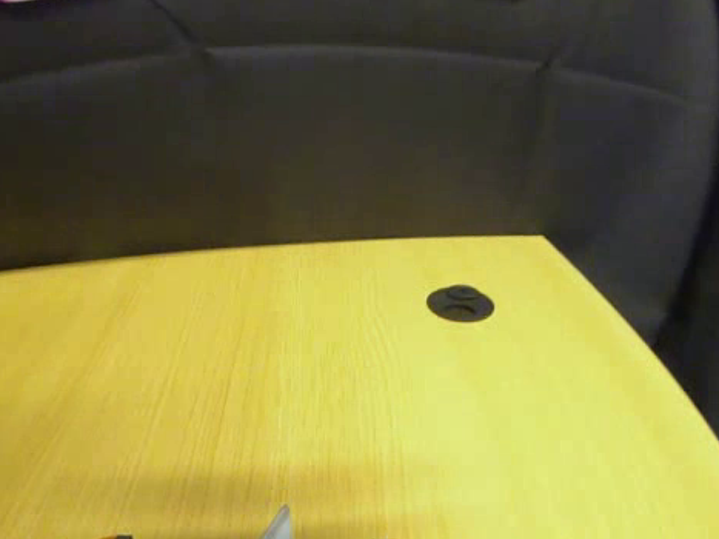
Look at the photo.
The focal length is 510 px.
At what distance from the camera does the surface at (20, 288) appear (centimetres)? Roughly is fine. 43 centimetres.
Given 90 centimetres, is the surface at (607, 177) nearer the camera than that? Yes.
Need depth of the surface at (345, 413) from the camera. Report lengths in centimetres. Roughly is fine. 28 centimetres.
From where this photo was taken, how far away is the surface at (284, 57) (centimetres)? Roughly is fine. 37 centimetres.
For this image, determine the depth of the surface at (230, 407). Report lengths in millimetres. 283 millimetres.
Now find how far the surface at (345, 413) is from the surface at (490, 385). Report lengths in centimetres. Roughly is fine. 10 centimetres.
